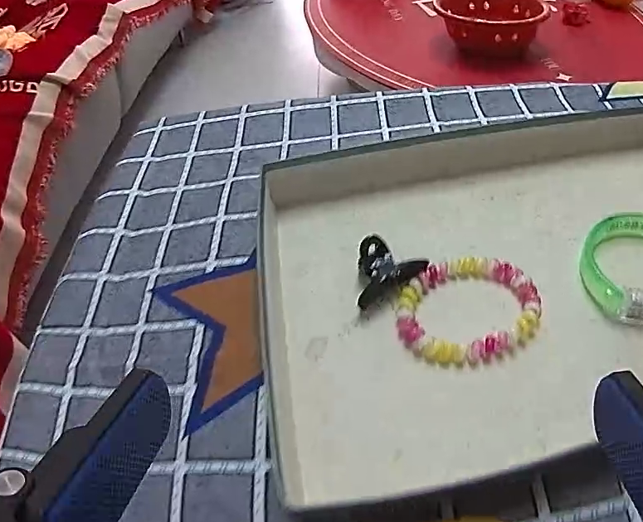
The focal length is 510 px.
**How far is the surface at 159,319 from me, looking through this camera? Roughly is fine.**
The depth is 0.29m.

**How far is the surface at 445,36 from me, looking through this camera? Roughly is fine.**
The depth is 0.78m.

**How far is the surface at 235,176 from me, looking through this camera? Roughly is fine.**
The depth is 0.37m.

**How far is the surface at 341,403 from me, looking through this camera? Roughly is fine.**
The depth is 0.23m.

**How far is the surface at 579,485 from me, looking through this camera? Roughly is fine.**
The depth is 0.18m.

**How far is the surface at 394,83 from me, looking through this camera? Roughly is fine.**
The depth is 0.68m.

